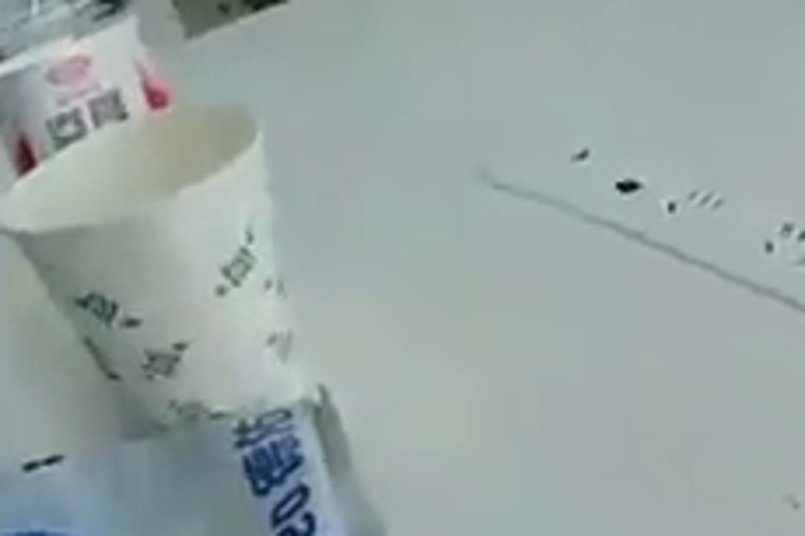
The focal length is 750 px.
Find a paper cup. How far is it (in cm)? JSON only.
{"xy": [148, 225], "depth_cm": 16.6}
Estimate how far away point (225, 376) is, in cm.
20.1
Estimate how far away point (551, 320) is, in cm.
23.1
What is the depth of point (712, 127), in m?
0.314
